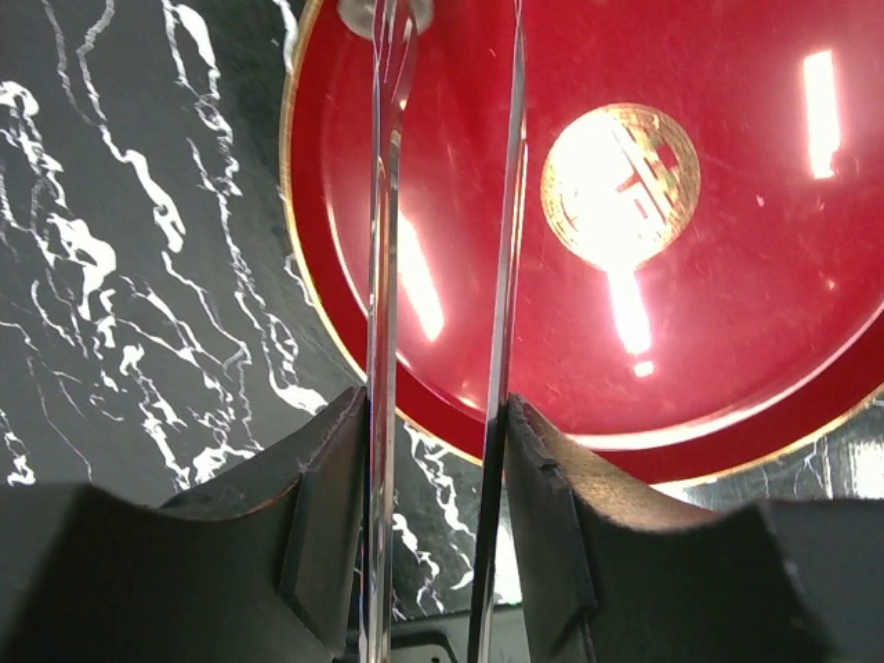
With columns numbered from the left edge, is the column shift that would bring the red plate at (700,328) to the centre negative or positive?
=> negative
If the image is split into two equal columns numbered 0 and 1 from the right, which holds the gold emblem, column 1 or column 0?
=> column 0
